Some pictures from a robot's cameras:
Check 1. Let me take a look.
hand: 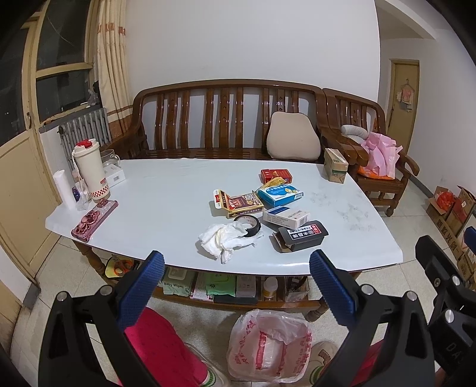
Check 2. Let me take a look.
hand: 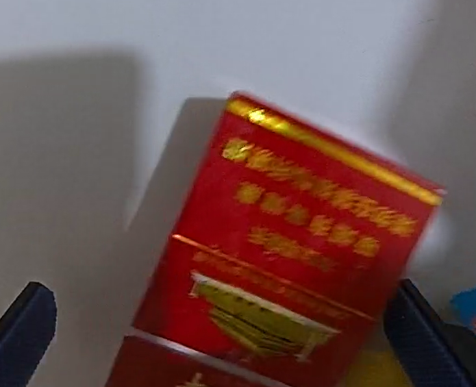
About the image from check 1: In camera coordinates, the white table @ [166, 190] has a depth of 516 mm.
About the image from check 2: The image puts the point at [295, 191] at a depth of 90 mm.
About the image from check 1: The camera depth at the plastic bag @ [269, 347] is 536 mm.
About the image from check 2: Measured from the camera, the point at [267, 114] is 88 mm away.
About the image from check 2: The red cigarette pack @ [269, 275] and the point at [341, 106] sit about 49 mm from each other.
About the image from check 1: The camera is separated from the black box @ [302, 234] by 332 mm.
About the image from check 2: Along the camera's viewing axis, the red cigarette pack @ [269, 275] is 93 mm out.
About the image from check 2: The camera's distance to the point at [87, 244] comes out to 116 mm.
